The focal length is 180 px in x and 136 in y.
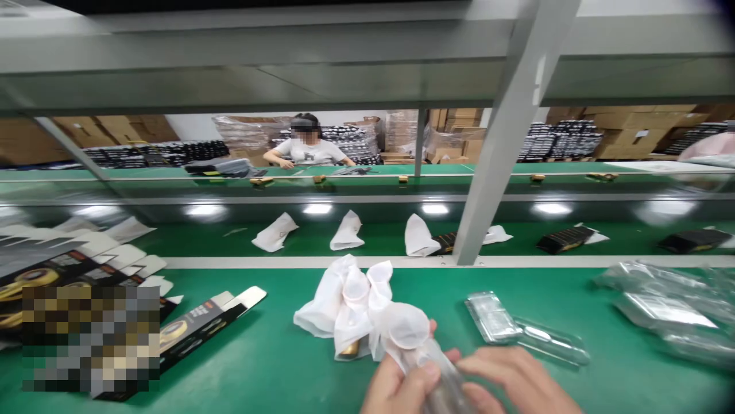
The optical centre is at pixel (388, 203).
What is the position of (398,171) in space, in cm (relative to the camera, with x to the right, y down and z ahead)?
(6.8, -29.4, 124.7)

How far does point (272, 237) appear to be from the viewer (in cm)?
47.2

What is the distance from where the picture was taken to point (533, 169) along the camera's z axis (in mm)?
1527

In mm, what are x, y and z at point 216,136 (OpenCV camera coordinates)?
(-4239, -2202, 4457)

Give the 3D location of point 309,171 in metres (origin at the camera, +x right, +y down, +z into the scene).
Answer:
(-0.571, -0.308, 1.310)

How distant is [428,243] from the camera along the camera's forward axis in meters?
0.419

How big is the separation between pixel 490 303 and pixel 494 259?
0.166 m

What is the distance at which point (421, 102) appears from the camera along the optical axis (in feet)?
2.758

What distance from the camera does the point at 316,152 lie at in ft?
4.620

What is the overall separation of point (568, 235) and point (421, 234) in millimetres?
359

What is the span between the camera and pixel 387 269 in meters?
0.342

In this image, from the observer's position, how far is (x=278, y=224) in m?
0.513

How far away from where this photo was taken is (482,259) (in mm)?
418

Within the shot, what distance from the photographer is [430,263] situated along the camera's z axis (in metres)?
0.417
